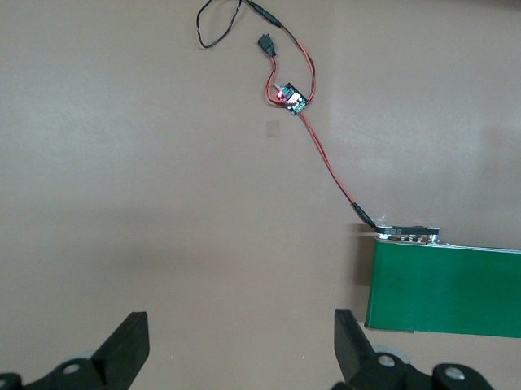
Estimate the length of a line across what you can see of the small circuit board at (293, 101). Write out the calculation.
Physical size: about 5.2 cm
Edges: (281, 88), (301, 109)
Size in pixels = sqrt((301 - 281)^2 + (109 - 88)^2) = 29 px
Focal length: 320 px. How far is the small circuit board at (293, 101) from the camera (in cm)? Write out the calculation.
Depth = focal length * physical size / size in pixels = 320 * 5.2 / 29 = 57.4 cm
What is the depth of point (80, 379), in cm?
9.8
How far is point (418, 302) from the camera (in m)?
0.527
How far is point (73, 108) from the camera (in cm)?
55.8
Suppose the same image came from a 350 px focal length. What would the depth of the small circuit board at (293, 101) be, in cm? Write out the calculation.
Depth = focal length * physical size / size in pixels = 350 * 5.2 / 29 = 62.8 cm
